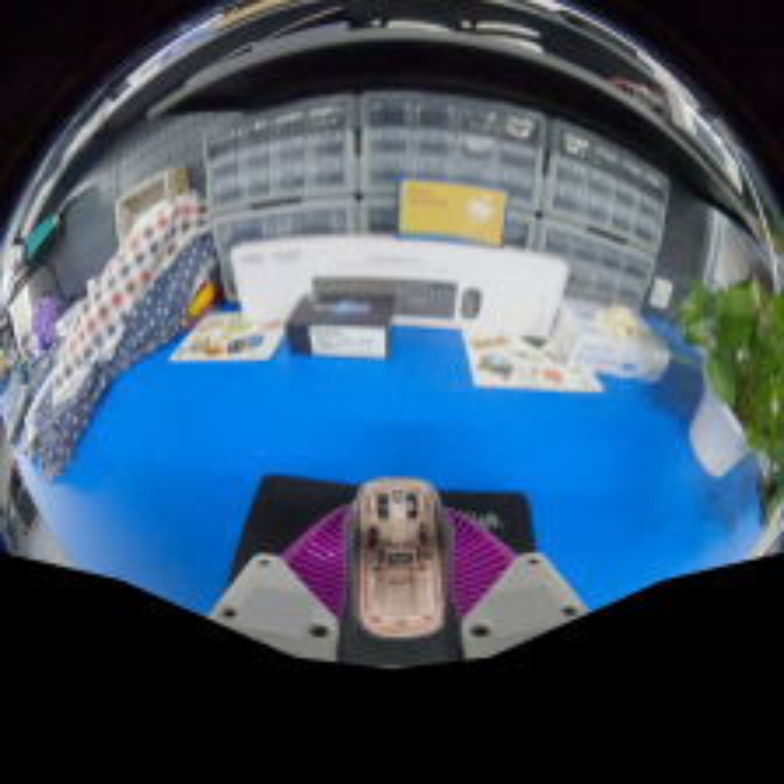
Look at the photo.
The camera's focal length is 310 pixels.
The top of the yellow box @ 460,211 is 8.9 in above the table.
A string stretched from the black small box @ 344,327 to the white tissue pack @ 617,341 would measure 16.1 in.
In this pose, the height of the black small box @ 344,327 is 2.2 in.
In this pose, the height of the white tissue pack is 3.6 in.
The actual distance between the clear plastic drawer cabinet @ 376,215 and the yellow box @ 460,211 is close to 5.6 in.
